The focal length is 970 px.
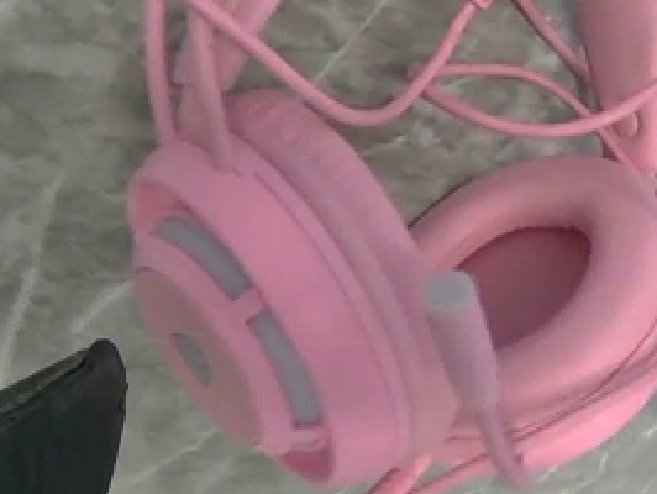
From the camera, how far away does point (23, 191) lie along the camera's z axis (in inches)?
10.77

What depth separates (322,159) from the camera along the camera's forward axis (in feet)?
0.724

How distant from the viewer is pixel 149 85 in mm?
275

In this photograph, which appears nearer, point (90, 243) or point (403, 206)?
point (90, 243)

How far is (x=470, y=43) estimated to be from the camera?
12.56 inches

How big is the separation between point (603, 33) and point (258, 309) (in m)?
0.162

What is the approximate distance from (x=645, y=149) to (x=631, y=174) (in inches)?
1.80

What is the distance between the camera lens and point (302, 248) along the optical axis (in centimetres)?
21.3

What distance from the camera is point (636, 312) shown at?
0.828 feet

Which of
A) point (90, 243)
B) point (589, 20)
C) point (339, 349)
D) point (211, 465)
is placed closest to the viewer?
point (339, 349)

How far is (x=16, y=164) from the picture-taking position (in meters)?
0.270

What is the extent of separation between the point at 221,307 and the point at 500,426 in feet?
0.222

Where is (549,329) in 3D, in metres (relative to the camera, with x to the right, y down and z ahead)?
(0.060, 0.022, 0.257)

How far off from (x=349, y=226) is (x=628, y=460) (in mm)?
292

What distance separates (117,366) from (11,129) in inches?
5.34

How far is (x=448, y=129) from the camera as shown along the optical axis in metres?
0.328

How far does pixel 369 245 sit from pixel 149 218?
0.057 meters

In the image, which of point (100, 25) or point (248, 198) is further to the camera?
point (100, 25)

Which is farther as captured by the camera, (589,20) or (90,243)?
(589,20)

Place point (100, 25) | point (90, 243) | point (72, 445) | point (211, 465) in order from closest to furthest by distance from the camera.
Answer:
1. point (72, 445)
2. point (100, 25)
3. point (90, 243)
4. point (211, 465)

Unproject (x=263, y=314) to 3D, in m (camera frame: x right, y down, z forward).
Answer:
(-0.014, 0.015, 0.218)

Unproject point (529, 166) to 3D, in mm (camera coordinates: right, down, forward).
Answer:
(66, -26, 310)

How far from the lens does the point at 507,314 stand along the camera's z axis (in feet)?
0.928
